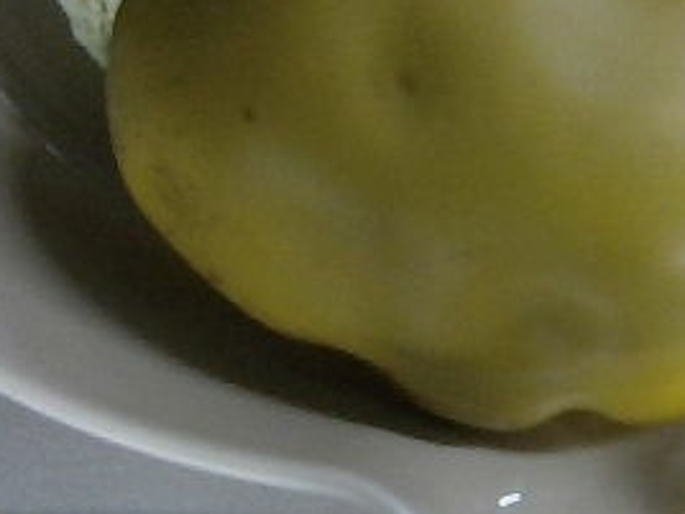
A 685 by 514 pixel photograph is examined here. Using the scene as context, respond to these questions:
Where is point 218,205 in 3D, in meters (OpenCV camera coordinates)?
(-0.014, -0.006, 0.141)

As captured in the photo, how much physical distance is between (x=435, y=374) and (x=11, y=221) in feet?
0.228

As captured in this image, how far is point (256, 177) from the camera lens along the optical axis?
137mm

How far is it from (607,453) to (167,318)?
64mm

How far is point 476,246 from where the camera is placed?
13.3 centimetres

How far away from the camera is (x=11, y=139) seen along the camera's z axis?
191mm

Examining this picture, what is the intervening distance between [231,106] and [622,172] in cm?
4.4

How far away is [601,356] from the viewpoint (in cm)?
13.6

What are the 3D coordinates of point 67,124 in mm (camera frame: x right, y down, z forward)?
(-43, -21, 195)

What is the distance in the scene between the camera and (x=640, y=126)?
127 millimetres

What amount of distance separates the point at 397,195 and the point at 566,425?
42 millimetres

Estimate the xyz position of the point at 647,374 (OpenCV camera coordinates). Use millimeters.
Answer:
(36, 14, 137)

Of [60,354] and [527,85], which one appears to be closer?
[527,85]

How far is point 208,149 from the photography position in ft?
0.456

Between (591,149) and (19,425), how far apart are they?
0.139 metres

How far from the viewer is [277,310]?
147 millimetres

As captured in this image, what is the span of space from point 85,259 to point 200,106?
48 millimetres

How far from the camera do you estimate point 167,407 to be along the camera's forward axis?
152mm

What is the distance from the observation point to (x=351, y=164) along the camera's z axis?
0.435 ft
